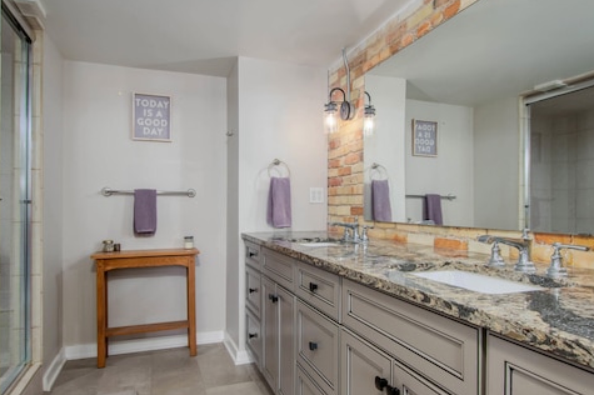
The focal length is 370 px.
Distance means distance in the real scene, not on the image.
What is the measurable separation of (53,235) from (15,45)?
1169mm

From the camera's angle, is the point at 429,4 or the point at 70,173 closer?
the point at 429,4

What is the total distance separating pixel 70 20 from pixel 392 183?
2.15 meters

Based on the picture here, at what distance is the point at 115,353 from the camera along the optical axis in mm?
2824

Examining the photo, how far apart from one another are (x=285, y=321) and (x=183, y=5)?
70.4 inches

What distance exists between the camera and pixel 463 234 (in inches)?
68.2

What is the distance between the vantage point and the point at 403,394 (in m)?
0.96

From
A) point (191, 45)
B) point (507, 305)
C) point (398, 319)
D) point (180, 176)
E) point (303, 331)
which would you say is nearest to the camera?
point (507, 305)

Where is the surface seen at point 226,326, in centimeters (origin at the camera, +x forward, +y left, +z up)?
(303, 58, -107)

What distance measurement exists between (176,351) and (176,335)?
0.16 m

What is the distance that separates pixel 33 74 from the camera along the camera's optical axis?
2.24 metres

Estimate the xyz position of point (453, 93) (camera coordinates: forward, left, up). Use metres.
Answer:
(1.83, -0.76, 0.50)

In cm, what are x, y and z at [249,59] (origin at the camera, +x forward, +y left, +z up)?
(279, 35, 101)

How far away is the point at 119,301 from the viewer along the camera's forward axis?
288 centimetres

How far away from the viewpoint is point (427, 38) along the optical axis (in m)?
1.96

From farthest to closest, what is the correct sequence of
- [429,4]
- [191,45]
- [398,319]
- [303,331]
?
[191,45], [429,4], [303,331], [398,319]

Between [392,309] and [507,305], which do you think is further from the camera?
[392,309]

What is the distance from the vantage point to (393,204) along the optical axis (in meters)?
2.26

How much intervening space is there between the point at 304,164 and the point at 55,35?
6.08ft

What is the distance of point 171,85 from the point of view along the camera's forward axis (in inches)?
121

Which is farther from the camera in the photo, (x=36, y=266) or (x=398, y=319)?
(x=36, y=266)

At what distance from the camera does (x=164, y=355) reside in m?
2.79

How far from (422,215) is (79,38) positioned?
2433 millimetres
